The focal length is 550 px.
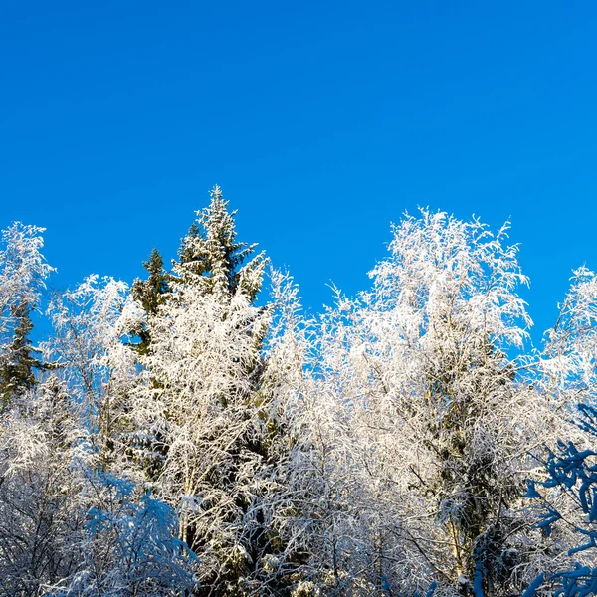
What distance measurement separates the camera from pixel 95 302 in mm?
10500

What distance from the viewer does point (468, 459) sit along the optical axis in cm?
723

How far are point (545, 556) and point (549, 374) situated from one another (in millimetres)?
2230

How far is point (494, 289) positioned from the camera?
805 centimetres

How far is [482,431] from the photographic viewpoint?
22.7ft

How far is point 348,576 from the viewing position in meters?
6.90

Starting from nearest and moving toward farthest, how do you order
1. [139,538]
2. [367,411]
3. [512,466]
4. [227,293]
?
[139,538], [512,466], [367,411], [227,293]

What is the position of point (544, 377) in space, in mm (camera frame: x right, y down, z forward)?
(3298, 1059, 7391)

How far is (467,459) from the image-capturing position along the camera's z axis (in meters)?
7.25

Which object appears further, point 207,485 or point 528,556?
point 207,485

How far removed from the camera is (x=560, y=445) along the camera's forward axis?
7.48 feet

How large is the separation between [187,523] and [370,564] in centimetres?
373

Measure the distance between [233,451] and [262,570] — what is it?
2638 millimetres

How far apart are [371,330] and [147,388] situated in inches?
214

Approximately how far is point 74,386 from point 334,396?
16.6 feet

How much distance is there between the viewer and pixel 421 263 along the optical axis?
835 centimetres

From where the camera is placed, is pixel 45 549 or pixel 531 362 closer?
pixel 531 362

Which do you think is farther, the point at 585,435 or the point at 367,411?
the point at 367,411

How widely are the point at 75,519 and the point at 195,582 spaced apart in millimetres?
4623

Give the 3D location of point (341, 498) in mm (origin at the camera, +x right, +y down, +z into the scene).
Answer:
(604, 2800, 7707)

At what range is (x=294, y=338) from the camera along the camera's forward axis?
28.4 feet

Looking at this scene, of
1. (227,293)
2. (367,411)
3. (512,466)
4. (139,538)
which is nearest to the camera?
(139,538)

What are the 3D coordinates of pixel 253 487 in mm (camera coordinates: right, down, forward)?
(-813, 3387, 9914)
